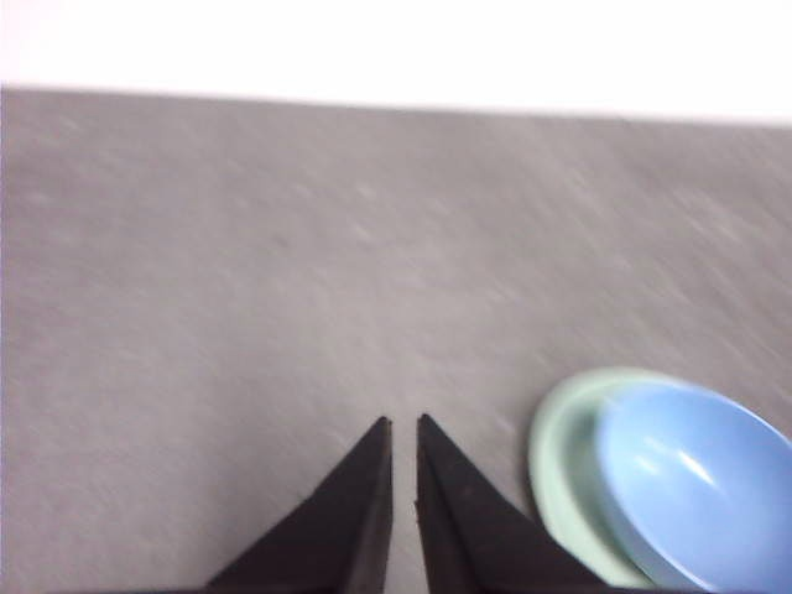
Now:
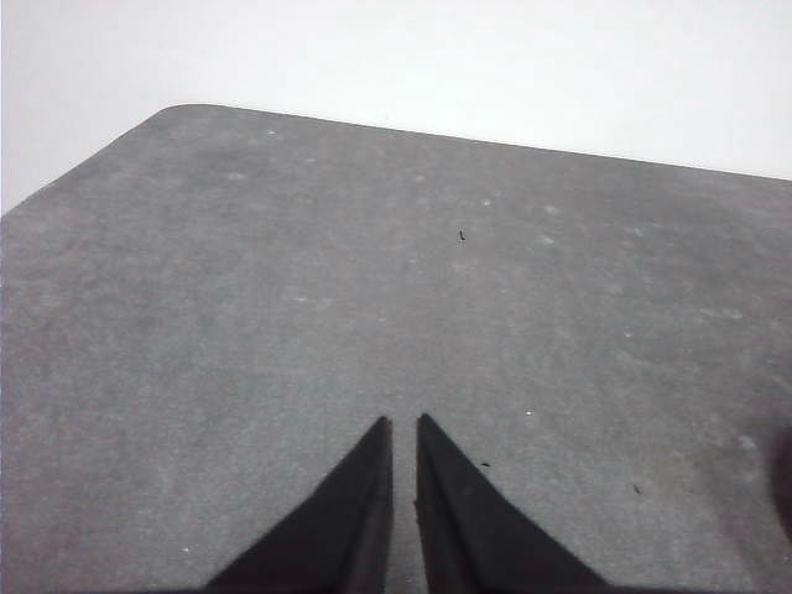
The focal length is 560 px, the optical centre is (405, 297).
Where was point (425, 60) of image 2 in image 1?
[228, 29]
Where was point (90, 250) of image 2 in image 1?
out of view
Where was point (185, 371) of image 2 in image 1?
[22, 466]
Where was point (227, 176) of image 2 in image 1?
[28, 201]
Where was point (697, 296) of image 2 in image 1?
[487, 279]
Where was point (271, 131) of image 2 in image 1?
[71, 123]
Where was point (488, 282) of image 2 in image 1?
[307, 298]
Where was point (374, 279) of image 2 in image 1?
[198, 315]
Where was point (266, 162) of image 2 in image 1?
[70, 173]
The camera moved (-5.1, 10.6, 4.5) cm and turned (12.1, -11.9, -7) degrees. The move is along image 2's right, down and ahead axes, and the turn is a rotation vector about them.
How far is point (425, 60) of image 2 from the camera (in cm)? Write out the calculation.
Same point in image 1: (228, 29)
Lens distortion: small
Corrected for the turn = (228, 29) rotated by (-12.1, 11.9, 7) degrees = (381, 159)
Shift in y = 159 - 60 = 99 px
Pixels from centre = 159 - 297 = -138 px
Depth = (focal length * move down - pixels from centre * move ahead) / shift = (560 * 10.6 - (-138) * 4.5) / 99 = (5936 - (-621)) / 99 = 6557 / 99 = 66.2 cm
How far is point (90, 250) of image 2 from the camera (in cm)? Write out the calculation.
Same point in image 1: out of view, so can't triangulate
Depth by eye ~ 38.3 cm
